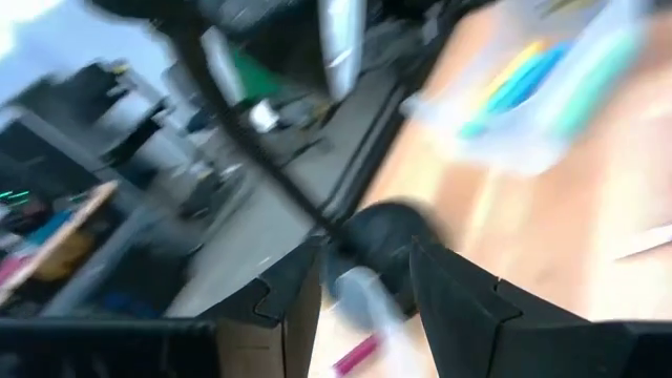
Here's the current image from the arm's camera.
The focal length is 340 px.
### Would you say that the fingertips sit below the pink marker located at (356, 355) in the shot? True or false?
False

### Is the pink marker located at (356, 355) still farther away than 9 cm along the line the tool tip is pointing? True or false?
True

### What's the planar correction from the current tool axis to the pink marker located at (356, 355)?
Right by 0.4 cm, then down by 16.3 cm

